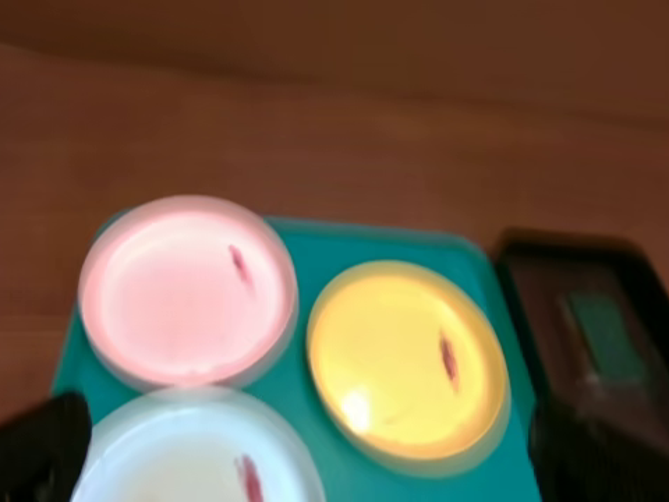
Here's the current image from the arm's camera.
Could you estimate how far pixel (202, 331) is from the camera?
Its depth is about 0.392 m.
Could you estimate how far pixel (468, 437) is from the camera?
Its depth is about 0.392 m.
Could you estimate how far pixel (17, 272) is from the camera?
Its depth is about 0.387 m.
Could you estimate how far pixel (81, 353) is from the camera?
Its depth is about 0.357 m.
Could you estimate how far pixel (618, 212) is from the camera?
Its depth is about 0.635 m.
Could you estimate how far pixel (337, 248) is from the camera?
Its depth is about 0.485 m.
